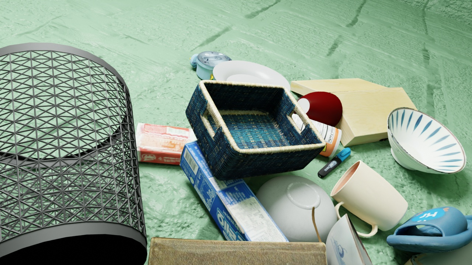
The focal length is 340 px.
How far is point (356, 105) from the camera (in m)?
0.806
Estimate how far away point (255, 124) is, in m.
0.507
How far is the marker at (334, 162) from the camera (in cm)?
68.7
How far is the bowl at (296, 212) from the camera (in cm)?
53.3
